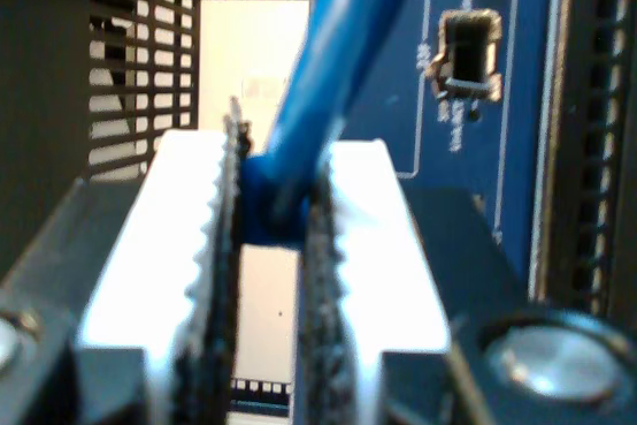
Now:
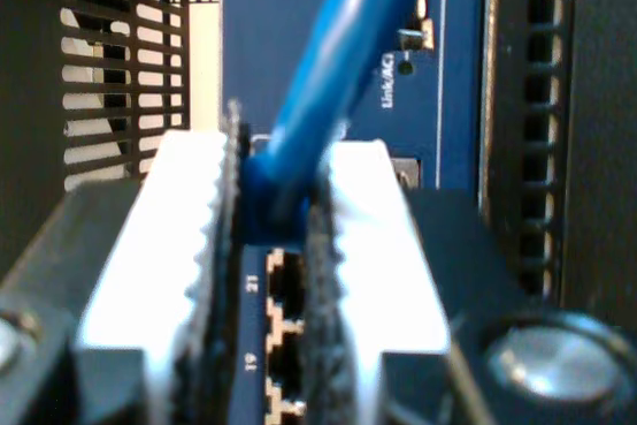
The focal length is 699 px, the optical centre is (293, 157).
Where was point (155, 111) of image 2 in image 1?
[167, 111]
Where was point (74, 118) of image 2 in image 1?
[98, 119]
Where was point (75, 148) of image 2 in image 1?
[99, 148]
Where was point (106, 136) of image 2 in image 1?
[125, 136]
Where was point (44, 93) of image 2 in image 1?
[68, 97]
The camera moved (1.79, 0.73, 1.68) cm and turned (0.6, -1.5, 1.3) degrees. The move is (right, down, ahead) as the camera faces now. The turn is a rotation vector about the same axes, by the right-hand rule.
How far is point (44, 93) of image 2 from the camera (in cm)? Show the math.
In image 1: (68, 97)
Lens distortion: small
With the camera's turn undone = (68, 97) rotated by (-0.6, 1.5, -1.3) degrees = (87, 110)
Parallax in x = 87 - 44 = 43 px
Pixels from centre = 87 - 293 = -206 px
Depth = (focal length * move right - pixels from centre * move ahead) / parallax = (699 * 1.79 - (-206) * 1.68) / 43 = (1251.21 - (-346.08)) / 43 = 1597.29 / 43 = 37.1 cm
